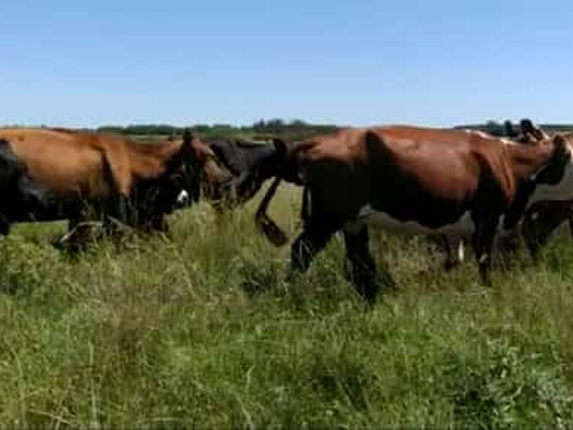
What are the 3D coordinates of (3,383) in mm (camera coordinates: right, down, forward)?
(-1364, 815, 4192)

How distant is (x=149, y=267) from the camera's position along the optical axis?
6.80m

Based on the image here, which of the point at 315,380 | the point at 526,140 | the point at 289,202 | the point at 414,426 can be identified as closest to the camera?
the point at 414,426

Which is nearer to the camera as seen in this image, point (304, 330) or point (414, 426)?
point (414, 426)

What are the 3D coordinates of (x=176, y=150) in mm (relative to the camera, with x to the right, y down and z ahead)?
(-1472, -856, 11441)

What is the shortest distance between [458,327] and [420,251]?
3.27 meters

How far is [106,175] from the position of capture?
34.2 ft

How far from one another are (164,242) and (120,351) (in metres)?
3.61

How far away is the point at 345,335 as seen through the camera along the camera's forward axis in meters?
4.86

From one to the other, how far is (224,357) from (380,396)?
96cm

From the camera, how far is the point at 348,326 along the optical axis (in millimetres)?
5115

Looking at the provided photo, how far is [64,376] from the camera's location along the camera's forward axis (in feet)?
14.1

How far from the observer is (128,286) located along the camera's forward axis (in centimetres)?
561

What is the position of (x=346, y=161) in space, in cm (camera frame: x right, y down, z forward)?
(49, -43, 683)

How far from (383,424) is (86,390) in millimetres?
1444

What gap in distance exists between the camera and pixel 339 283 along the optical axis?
6.23m

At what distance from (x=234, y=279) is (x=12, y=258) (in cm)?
166

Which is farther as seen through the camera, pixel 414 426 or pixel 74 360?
pixel 74 360

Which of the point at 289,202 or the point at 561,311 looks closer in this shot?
the point at 561,311

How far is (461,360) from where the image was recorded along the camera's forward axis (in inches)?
168

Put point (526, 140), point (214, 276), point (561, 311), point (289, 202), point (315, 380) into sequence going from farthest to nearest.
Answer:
point (289, 202), point (526, 140), point (214, 276), point (561, 311), point (315, 380)

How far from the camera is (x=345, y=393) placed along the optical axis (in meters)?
4.13

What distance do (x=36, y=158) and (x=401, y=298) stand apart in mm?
5795
